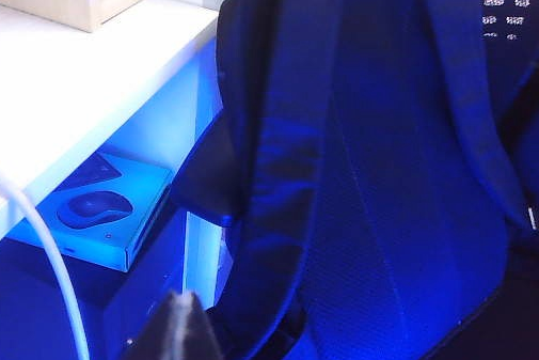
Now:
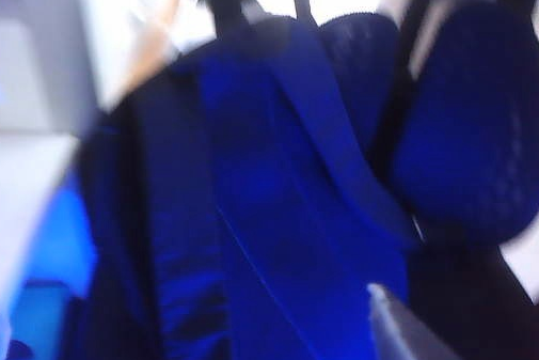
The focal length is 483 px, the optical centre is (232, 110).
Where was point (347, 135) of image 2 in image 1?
[481, 68]
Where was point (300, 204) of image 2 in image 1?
[413, 123]
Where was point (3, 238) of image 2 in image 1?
[146, 59]
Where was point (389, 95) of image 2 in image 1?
[536, 64]
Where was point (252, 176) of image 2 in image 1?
[372, 75]
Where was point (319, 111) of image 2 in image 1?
[458, 31]
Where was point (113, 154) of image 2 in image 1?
out of view
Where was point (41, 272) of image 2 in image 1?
[154, 151]
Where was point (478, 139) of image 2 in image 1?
out of view
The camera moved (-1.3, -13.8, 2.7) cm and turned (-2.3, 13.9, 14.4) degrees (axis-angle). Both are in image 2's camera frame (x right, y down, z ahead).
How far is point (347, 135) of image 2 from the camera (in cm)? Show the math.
Same point in image 1: (481, 68)
Lens distortion: small
Without the rotation = (481, 68) rotated by (2.3, -13.9, -14.4) degrees = (330, 11)
Disparity in y = 11 − 135 = -124 px
Pixels from centre = 11 − 110 = -99 px
Depth = (focal length × move down − pixels from centre × move ahead) / disparity = (483 × (-13.8) − (-99) × 2.7) / (-124) = (-6665.4 − (-267.3)) / (-124) = -6398.1 / (-124) = 51.6 cm
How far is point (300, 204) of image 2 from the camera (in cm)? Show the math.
Same point in image 1: (413, 123)
Lens distortion: small
Without the rotation = (413, 123) rotated by (2.3, -13.9, -14.4) degrees = (285, 75)
Disparity in y = 75 − 204 = -129 px
Pixels from centre = 75 − 110 = -35 px
Depth = (focal length × move down − pixels from centre × move ahead) / disparity = (483 × (-13.8) − (-35) × 2.7) / (-129) = (-6665.4 − (-94.5)) / (-129) = -6570.9 / (-129) = 50.9 cm
